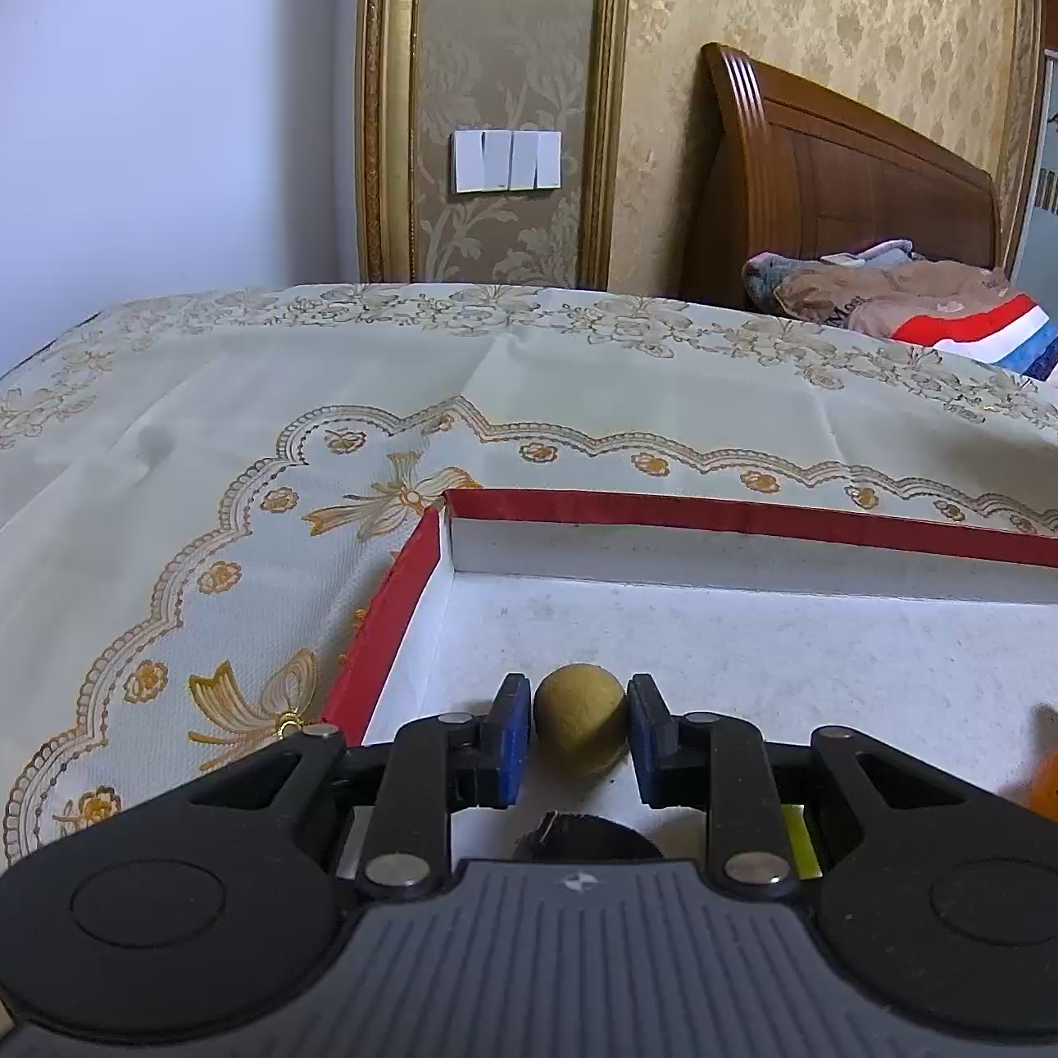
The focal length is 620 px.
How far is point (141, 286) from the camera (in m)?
0.574
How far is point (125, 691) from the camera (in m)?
0.160
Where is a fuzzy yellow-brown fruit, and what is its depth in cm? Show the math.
Location: (577, 701)
Endpoints: (580, 663), (580, 776)
Apparent span = 776 − 663 = 113 px
Real span ≈ 2.7 cm
Depth = focal length × real span ÷ apparent span = 620 × 2.7 ÷ 113 = 14.8 cm
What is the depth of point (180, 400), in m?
0.315
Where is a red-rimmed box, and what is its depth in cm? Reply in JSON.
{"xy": [946, 642], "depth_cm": 20.0}
